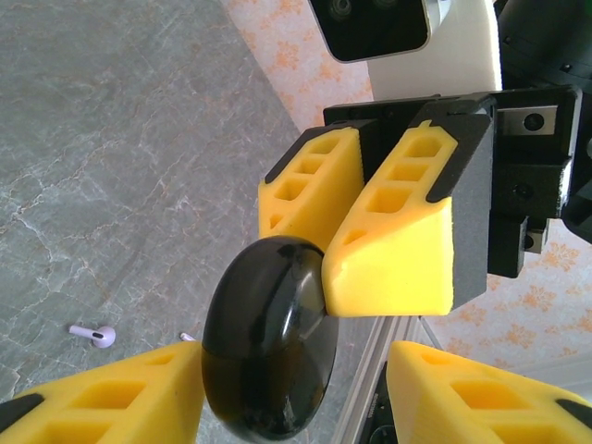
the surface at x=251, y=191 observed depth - 50.4 centimeters
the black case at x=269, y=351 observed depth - 7.6 centimeters
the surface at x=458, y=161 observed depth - 9.8 centimeters
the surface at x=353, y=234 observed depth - 9.5 centimeters
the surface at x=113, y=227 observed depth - 32.8 centimeters
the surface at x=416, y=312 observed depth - 9.8 centimeters
